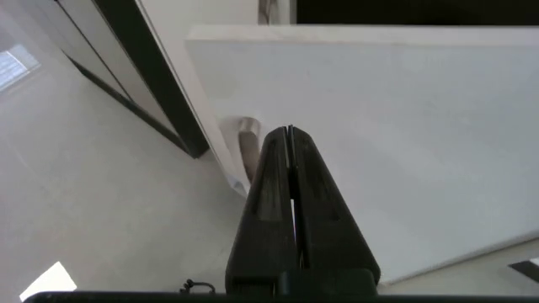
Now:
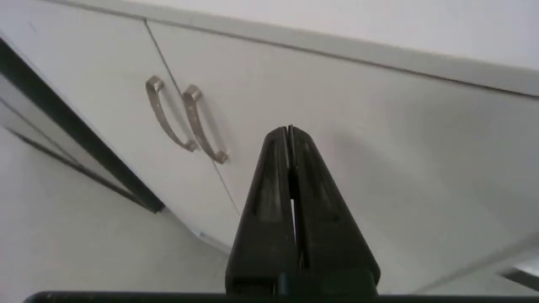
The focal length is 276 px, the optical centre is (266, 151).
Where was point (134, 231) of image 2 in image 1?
[173, 172]
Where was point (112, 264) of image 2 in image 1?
[150, 198]
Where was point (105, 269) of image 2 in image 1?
[143, 202]
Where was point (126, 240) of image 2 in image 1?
[165, 179]
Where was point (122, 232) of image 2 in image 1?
[162, 171]
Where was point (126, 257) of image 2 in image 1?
[163, 195]
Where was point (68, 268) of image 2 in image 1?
[111, 194]
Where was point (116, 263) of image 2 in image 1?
[154, 198]
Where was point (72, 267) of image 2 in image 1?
[115, 194]
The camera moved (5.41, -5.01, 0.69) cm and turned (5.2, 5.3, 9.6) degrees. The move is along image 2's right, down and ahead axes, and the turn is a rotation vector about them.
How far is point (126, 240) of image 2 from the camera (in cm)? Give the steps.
In image 1: (165, 179)
Lens distortion: small
With the camera's turn undone = (165, 179) rotated by (-5.2, -5.3, -9.6) degrees = (142, 226)
Shift in x = 142 - 126 = 16 px
Pixels from centre = 142 - 266 = -124 px
Depth = (focal length × move right - pixels from centre × move ahead) / shift = (276 × 5.41 - (-124) × 0.69) / 16 = (1493.16 - (-85.56)) / 16 = 1578.72 / 16 = 98.7 cm
